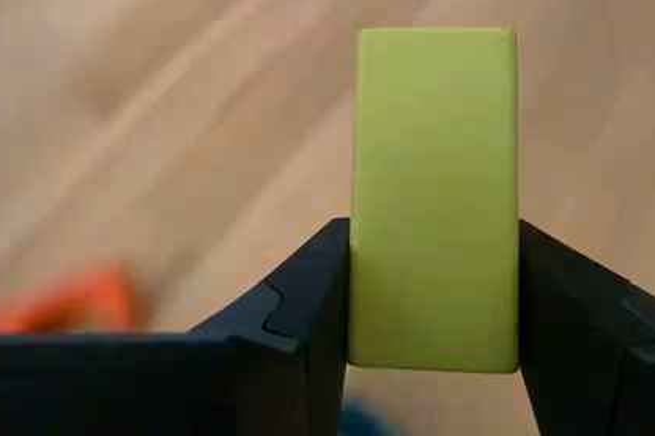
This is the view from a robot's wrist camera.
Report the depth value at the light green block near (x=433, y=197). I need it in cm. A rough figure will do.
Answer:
Its depth is about 9 cm.
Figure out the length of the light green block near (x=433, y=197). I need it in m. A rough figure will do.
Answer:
It's 0.06 m long.
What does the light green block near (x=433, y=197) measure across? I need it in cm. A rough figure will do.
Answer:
It measures about 3 cm.
